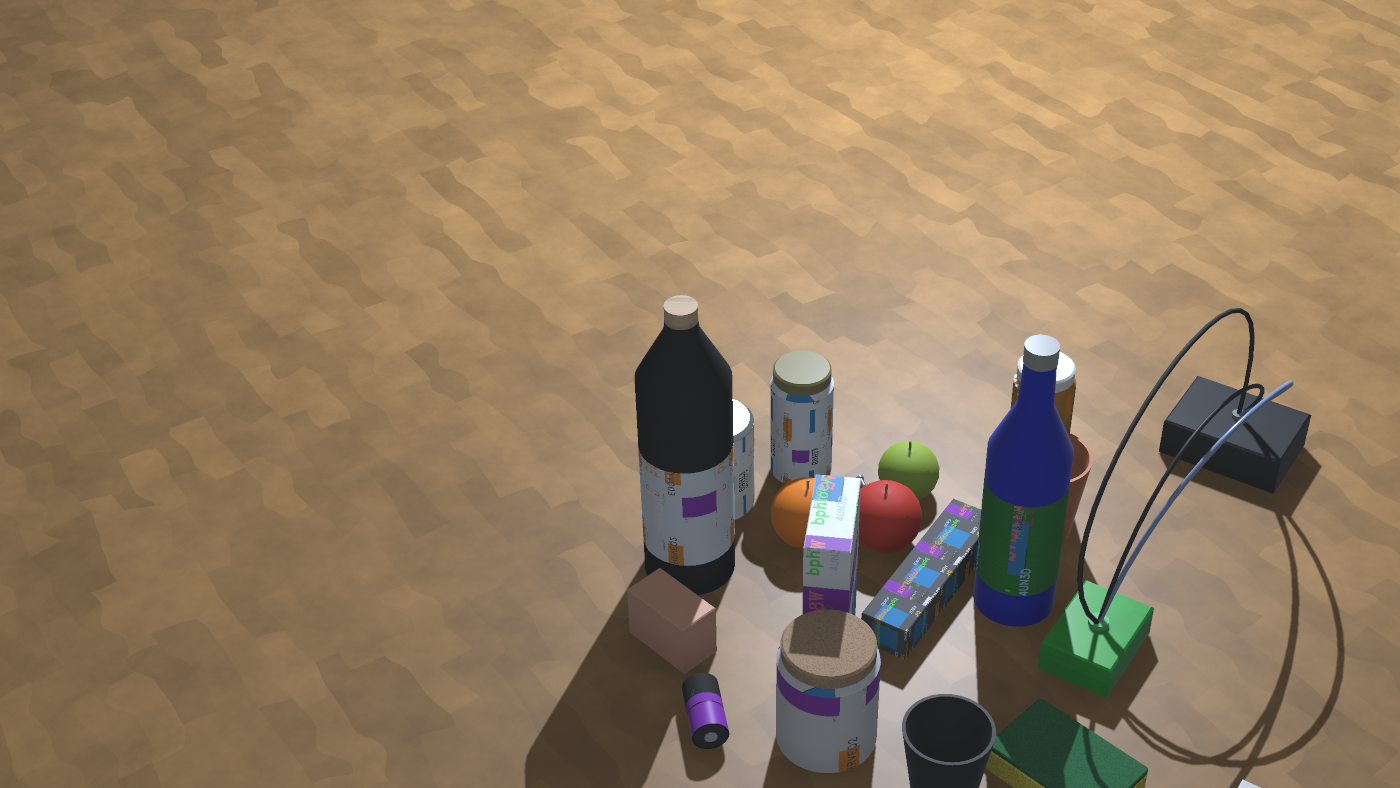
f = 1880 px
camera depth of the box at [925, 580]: 1.76 m
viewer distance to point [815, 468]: 1.90 m
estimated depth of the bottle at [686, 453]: 1.69 m
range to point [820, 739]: 1.59 m
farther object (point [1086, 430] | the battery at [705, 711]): point [1086, 430]
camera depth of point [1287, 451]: 1.88 m
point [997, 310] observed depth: 2.15 m
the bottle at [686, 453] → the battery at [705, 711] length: 0.23 m
